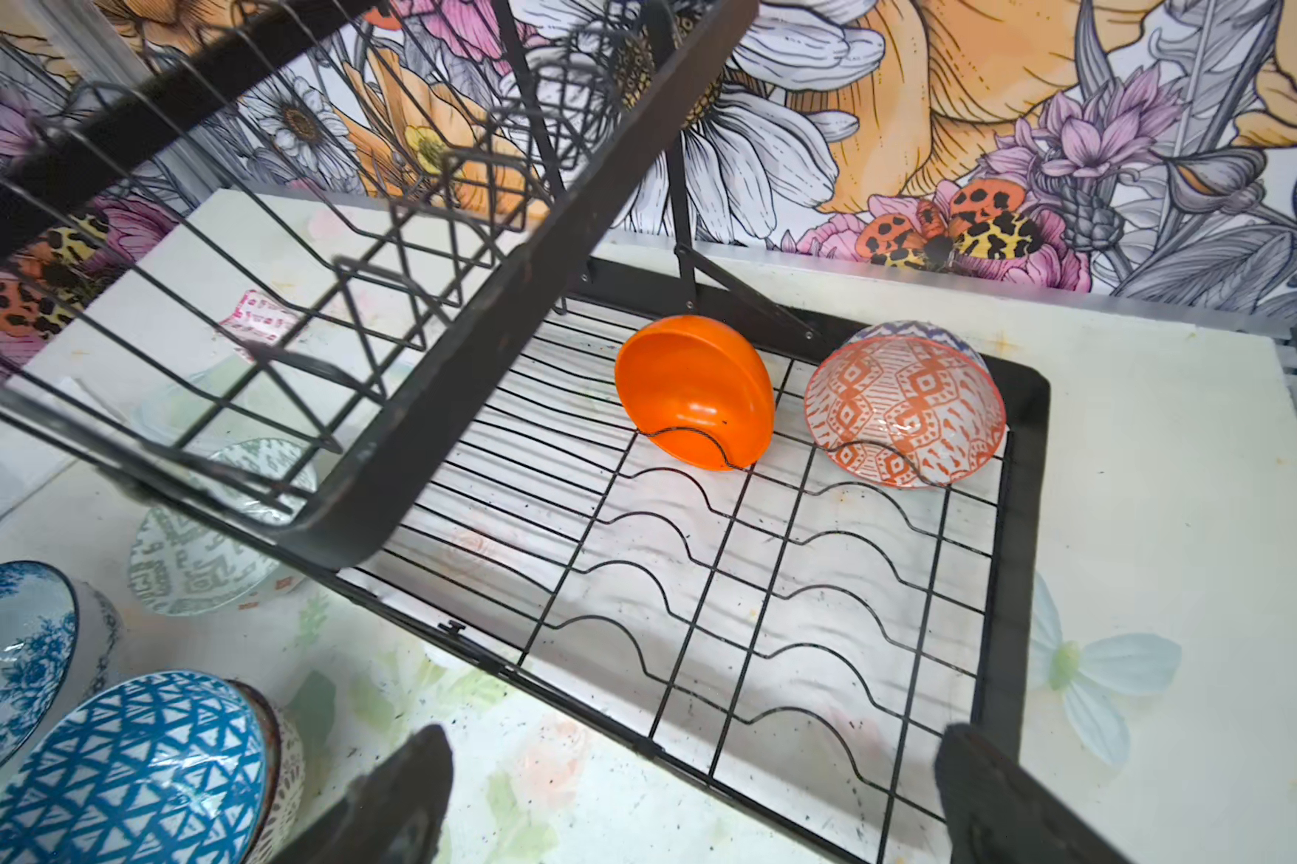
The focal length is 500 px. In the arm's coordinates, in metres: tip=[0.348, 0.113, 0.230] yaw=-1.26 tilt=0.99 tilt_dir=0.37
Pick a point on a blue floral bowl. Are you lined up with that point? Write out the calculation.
Blue floral bowl: at (135, 798)
Spot straight below the gripper: (724, 768)
Offset right in the picture ≈ -0.308 m
Offset up in the picture ≈ -0.009 m
Picture right, in the arm's axes = (cos(yaw), sin(yaw)) = (cos(-1.26), sin(-1.26)) = (0.306, -0.952)
Picture up, in the arm's axes = (-sin(yaw), cos(yaw)) = (0.952, 0.306)
Move = offset right · picture right + offset up · picture up = -0.308 · (0.306, -0.952) + (-0.009) · (0.952, 0.306) = (-0.103, 0.290) m
Target = tip + move = (0.348, 0.113) + (-0.103, 0.290) = (0.245, 0.403) m
Length of the move = √((-0.103)² + 0.290²) = 0.308 m
Lined up (within 0.02 m)? 0.308 ≥ 0.02, so no
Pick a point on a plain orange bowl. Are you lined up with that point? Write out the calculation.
Plain orange bowl: at (691, 374)
Spot straight below the gripper: (724, 768)
Offset right in the picture ≈ -0.011 m
Offset up in the picture ≈ 0.210 m
Picture right, in the arm's axes = (cos(yaw), sin(yaw)) = (cos(-1.26), sin(-1.26)) = (0.306, -0.952)
Picture up, in the arm's axes = (-sin(yaw), cos(yaw)) = (0.952, 0.306)
Move = offset right · picture right + offset up · picture up = -0.011 · (0.306, -0.952) + 0.210 · (0.952, 0.306) = (0.197, 0.075) m
Target = tip + move = (0.348, 0.113) + (0.197, 0.075) = (0.545, 0.188) m
Length of the move = √(0.197² + 0.075²) = 0.211 m
Lined up (within 0.02 m)? 0.211 ≥ 0.02, so no
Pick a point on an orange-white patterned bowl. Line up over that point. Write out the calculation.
Orange-white patterned bowl: at (903, 408)
Spot straight below the gripper: (724, 768)
Offset right in the picture ≈ 0.126 m
Offset up in the picture ≈ 0.190 m
Picture right, in the arm's axes = (cos(yaw), sin(yaw)) = (cos(-1.26), sin(-1.26)) = (0.306, -0.952)
Picture up, in the arm's axes = (-sin(yaw), cos(yaw)) = (0.952, 0.306)
Move = offset right · picture right + offset up · picture up = 0.126 · (0.306, -0.952) + 0.190 · (0.952, 0.306) = (0.219, -0.062) m
Target = tip + move = (0.348, 0.113) + (0.219, -0.062) = (0.567, 0.051) m
Length of the move = √(0.219² + (-0.062)²) = 0.228 m
Lined up before moving (within 0.02 m)? 0.228 ≥ 0.02, so no
